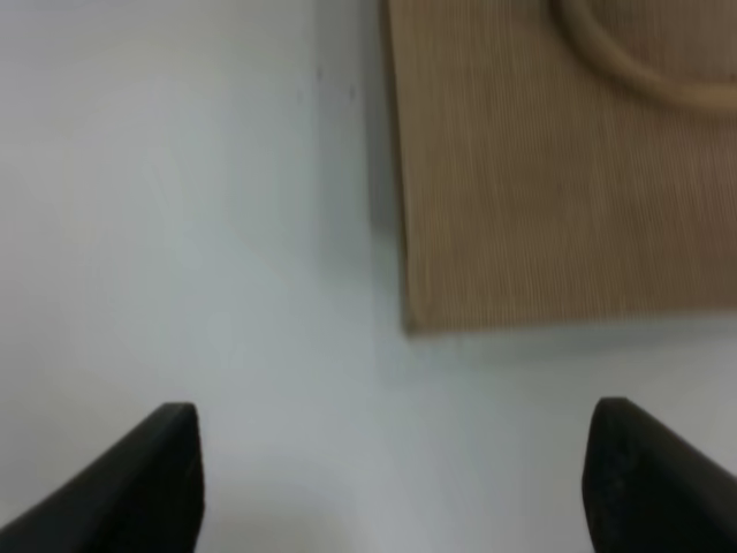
Operator: Estimate the camera's range to the bag at column 541, row 186. (in cm)
Robot: roughly 36.7 cm
Operator: How far does pixel column 251, row 177 lie from the point of view of this shot in cm?
Robot: roughly 41.8 cm
Operator: Tell me the distance from the camera to pixel column 164, row 260. (in cm)
Robot: roughly 41.3 cm
Operator: How far into the scene is pixel column 542, row 91, counting from the camera in cm?
Robot: roughly 37.5 cm
Operator: Give me the depth of pixel column 563, row 364. (in cm)
Robot: roughly 41.0 cm
Operator: What's the 3D distance the bag at column 541, row 186 to pixel column 121, row 116 in cm?
Robot: roughly 24.9 cm
Operator: Quick one: depth of pixel column 121, row 116 in cm?
Robot: roughly 42.1 cm
Operator: What distance separates pixel column 39, row 318 from the camera in cm?
Robot: roughly 41.2 cm
